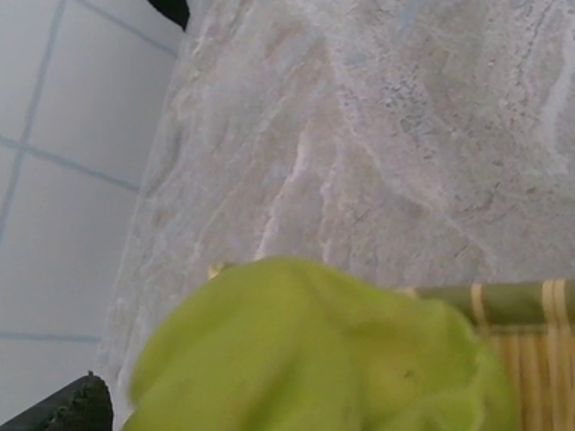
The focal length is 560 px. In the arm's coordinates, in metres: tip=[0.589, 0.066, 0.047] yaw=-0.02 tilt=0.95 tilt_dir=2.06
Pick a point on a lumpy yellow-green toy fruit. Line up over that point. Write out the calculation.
Lumpy yellow-green toy fruit: at (315, 423)
Going straight down, the gripper lands at: (349, 403)
Error right in the image ≈ 0.010 m, after correcting for the viewing angle (in raw pixels, the point is left of the landing spot)
Error up in the image ≈ -0.002 m
Image right, in the arm's axes = (cos(yaw), sin(yaw)) = (cos(-0.02), sin(-0.02)) = (1.000, -0.020)
Image up, in the arm's axes = (-sin(yaw), cos(yaw)) = (0.020, 1.000)
Move = error right · image right + error up · image up = 0.010 · (1.000, -0.020) + (-0.002) · (0.020, 1.000) = (0.010, -0.002) m
Goal = tip + move = (0.589, 0.066) + (0.010, -0.002) = (0.599, 0.064) m
Distance to move = √(0.010² + (-0.002)²) = 0.010 m
Already lined up (within 0.02 m)? 0.010 < 0.02, so yes
